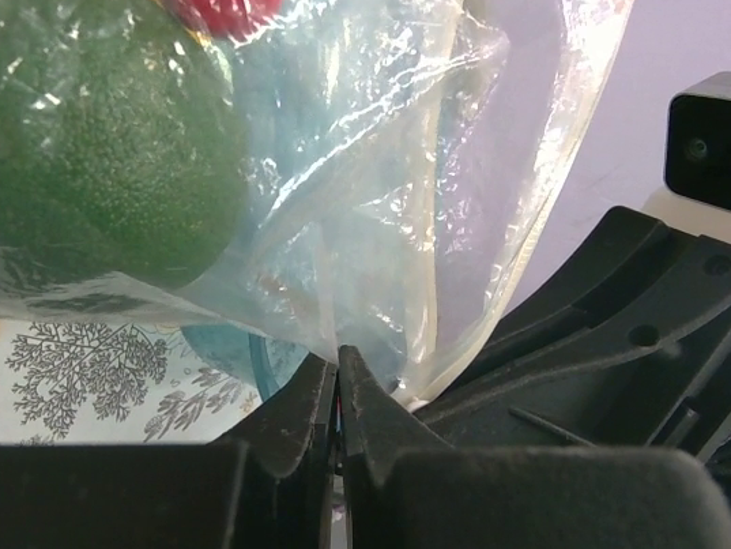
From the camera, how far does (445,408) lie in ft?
0.498

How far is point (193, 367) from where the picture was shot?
0.948ft

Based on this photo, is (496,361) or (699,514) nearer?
(699,514)

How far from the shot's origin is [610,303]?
185mm

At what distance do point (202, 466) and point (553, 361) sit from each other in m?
0.147

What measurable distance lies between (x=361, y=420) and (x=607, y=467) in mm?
59

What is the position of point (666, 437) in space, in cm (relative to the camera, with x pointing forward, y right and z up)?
(17.3, 9.7, -5.3)

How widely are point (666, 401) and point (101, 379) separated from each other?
0.221 metres

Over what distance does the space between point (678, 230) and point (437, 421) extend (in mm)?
116

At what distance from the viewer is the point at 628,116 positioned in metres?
0.655

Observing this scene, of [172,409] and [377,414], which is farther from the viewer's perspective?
[172,409]

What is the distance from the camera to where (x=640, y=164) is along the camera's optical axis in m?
0.657

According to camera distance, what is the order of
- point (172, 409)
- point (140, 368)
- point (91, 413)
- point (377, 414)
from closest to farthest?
point (377, 414)
point (91, 413)
point (140, 368)
point (172, 409)

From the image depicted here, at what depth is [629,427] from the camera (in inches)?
6.89

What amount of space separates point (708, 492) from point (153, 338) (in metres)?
0.257

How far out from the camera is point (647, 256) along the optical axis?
7.46 inches

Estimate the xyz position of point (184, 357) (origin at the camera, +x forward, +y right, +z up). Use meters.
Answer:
(0.281, -0.097, -0.044)

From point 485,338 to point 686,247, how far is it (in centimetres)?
8.5

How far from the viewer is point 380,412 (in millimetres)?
94

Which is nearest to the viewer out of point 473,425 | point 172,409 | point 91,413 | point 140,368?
point 473,425

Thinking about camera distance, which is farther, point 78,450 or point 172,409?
point 172,409

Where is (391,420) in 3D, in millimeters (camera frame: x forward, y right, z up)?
(90, 4, -25)

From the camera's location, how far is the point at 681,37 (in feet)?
2.057
